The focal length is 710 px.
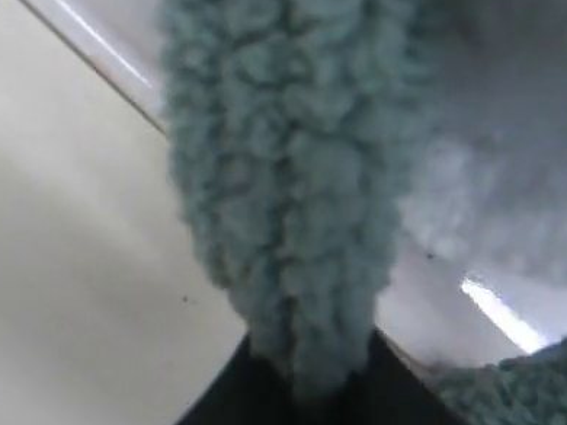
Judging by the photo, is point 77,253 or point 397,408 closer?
point 397,408

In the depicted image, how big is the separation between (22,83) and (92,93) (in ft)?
0.049

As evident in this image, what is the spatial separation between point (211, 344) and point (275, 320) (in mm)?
68

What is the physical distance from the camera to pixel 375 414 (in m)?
0.081

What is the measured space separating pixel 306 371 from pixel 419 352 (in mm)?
88

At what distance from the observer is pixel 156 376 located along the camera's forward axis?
0.550 feet

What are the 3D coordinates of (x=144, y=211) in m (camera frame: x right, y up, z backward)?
(-0.032, 0.000, -0.165)

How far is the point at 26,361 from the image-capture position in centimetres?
16.2

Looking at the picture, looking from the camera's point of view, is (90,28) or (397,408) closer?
(397,408)

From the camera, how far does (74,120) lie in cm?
16.1

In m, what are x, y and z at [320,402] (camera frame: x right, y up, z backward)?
(0.005, -0.026, -0.098)

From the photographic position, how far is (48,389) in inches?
6.41

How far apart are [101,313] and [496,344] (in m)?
0.098

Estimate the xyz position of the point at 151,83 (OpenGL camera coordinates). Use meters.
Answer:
(-0.030, 0.030, -0.163)

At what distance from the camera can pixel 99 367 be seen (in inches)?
6.49

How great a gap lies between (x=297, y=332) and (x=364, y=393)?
1.4 cm

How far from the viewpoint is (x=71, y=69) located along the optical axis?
6.29 inches

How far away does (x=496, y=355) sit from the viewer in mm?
183

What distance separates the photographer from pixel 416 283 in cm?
17.7
